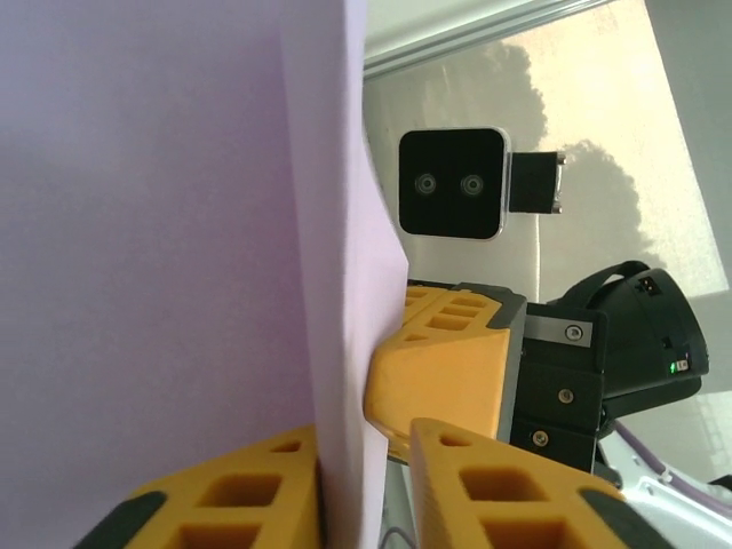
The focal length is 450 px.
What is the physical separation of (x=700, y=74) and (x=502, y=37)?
1.062 ft

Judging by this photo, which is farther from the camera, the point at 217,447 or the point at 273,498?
the point at 217,447

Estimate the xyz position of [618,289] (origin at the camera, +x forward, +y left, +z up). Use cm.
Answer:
(22.5, -13.0, -0.8)

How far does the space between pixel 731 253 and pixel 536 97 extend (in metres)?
0.41

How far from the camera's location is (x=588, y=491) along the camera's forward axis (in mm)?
62

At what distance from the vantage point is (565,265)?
2.668 ft

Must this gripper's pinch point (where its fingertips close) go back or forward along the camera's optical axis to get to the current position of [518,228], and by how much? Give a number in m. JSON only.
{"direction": "forward", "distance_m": 0.098}

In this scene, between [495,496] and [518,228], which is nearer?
[495,496]

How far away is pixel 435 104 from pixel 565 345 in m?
0.79

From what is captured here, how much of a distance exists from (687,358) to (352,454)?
0.643 feet

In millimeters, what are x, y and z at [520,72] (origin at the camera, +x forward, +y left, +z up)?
(814, -291, 368)

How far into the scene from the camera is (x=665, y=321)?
0.21 m

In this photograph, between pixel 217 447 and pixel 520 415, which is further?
pixel 520 415

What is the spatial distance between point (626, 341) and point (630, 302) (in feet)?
0.06

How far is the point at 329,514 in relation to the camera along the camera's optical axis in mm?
81

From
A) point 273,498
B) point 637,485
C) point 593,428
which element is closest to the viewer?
point 273,498

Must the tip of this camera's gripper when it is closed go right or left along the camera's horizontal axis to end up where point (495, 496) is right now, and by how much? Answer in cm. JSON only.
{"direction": "right", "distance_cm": 2.0}

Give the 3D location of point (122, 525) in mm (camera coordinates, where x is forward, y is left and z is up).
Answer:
(57, 30, -32)

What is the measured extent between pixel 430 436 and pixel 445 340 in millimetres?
30

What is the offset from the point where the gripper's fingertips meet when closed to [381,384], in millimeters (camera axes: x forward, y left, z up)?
(4, -2, 11)

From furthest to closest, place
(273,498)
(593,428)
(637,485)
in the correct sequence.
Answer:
(637,485) → (593,428) → (273,498)

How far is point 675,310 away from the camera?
0.680 feet

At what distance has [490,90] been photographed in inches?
32.76

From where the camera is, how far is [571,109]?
31.11 inches

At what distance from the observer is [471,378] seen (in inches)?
4.17

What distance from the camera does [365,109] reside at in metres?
0.90

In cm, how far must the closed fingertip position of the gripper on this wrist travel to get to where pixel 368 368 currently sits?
1.5
